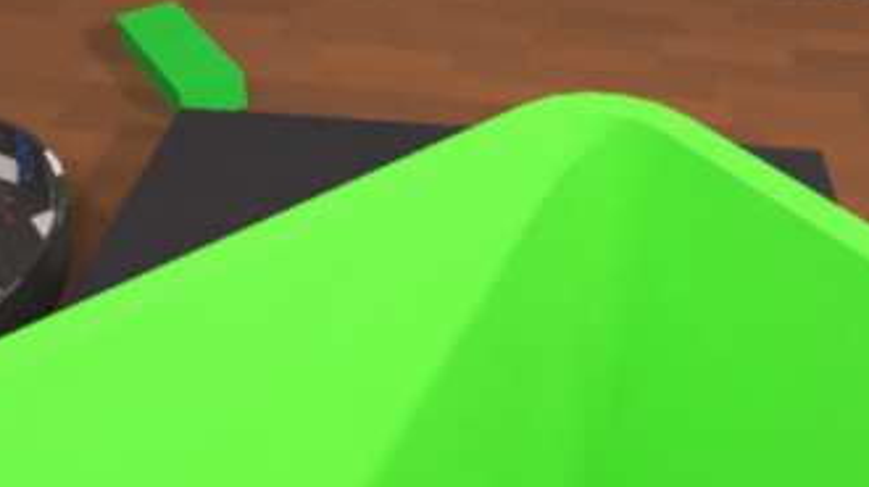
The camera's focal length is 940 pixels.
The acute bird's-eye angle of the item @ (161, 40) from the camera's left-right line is 56 deg.
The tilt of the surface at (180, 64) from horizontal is 1 deg.
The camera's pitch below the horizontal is 42 deg.
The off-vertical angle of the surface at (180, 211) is 90 deg.
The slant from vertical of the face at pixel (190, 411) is 0 deg.
